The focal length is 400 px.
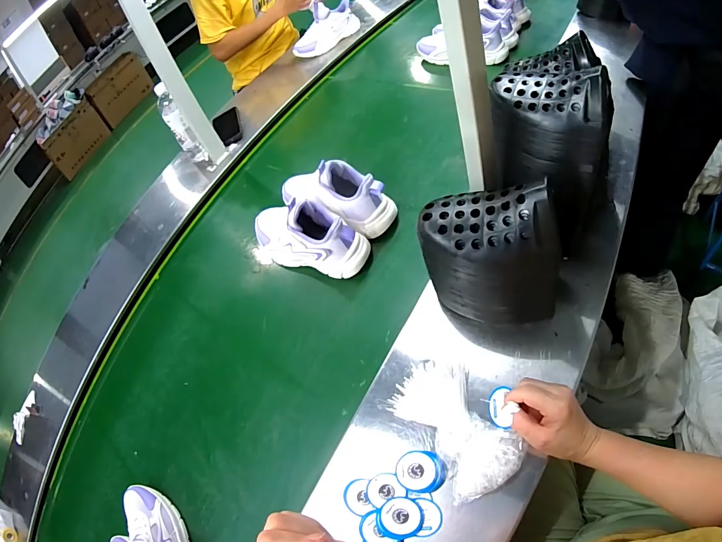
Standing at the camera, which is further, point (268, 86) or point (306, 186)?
point (268, 86)

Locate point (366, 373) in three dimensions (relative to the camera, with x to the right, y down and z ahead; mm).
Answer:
(4, 140, 535)

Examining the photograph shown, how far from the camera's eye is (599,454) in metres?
0.329

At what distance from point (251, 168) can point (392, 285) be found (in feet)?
1.587

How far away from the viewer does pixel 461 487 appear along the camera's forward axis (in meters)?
0.383

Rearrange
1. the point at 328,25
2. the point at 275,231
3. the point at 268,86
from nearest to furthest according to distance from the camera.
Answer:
the point at 275,231 → the point at 328,25 → the point at 268,86

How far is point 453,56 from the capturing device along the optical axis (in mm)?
315

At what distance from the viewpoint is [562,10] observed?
84.0 centimetres

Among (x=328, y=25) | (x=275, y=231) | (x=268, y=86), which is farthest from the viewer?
(x=268, y=86)

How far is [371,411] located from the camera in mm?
479

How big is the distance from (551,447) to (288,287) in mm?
465

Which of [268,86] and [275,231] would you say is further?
[268,86]

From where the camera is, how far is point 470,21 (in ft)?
0.941

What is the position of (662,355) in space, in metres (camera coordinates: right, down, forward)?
(0.727, 0.225, 0.765)

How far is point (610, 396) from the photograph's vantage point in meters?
0.831

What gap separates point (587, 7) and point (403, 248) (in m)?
0.884

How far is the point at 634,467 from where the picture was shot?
0.984 feet

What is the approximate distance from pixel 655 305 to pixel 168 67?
130.9cm

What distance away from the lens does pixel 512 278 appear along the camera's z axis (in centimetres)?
40.8

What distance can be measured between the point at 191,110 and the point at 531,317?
0.799m

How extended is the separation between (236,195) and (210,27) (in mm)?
660

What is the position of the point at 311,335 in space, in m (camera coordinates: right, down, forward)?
(-0.076, 0.096, 0.600)

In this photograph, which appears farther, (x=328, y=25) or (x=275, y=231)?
(x=328, y=25)
